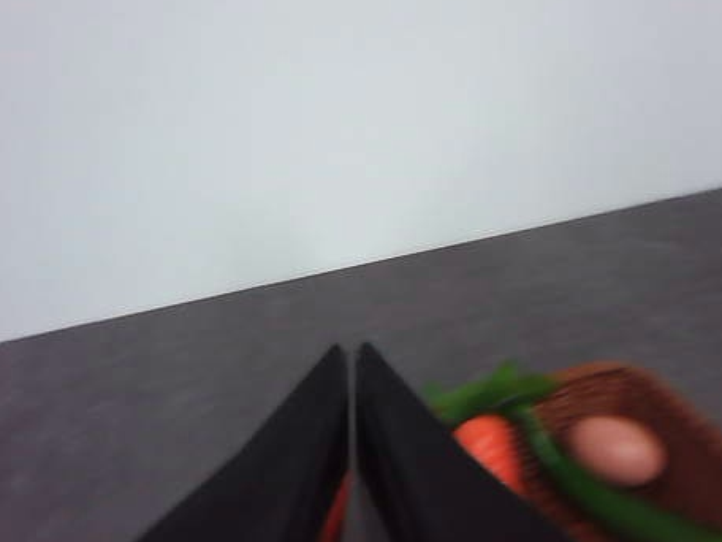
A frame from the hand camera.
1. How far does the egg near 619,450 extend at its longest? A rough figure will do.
6 centimeters.
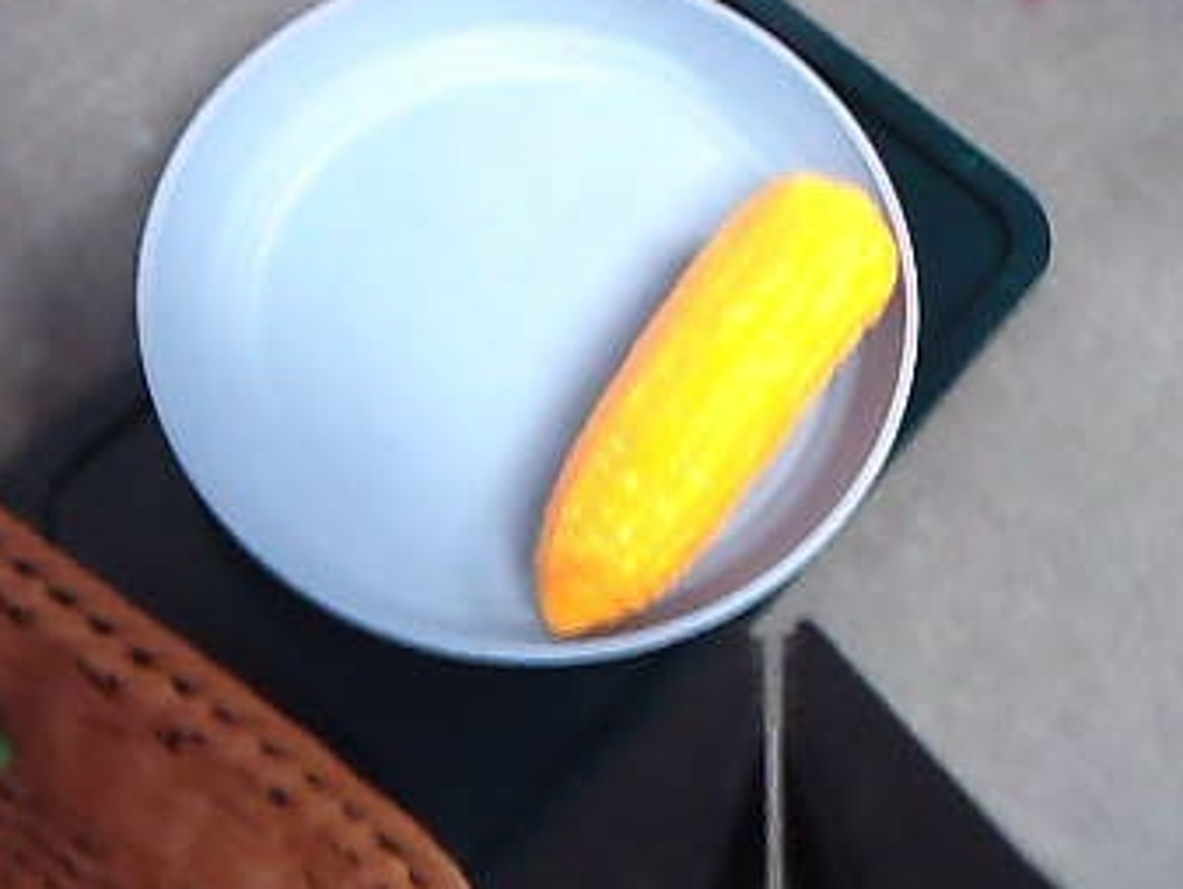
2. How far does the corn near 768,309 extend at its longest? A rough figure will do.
14 centimeters.
